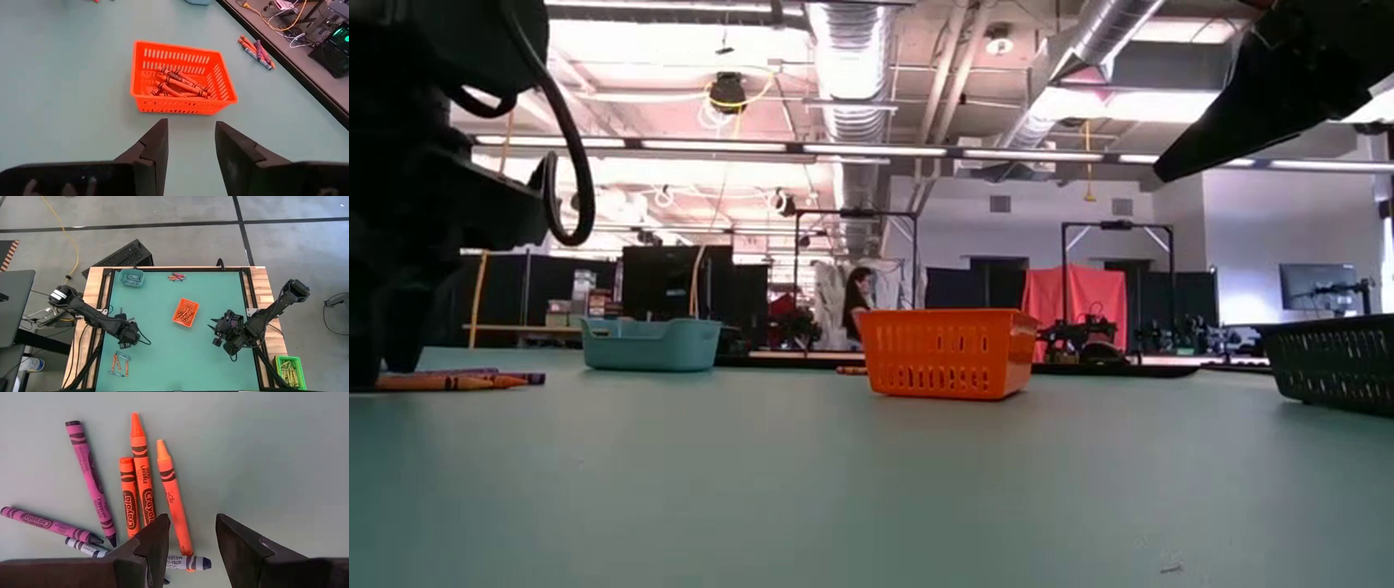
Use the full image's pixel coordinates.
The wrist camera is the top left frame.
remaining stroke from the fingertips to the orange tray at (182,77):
208 millimeters
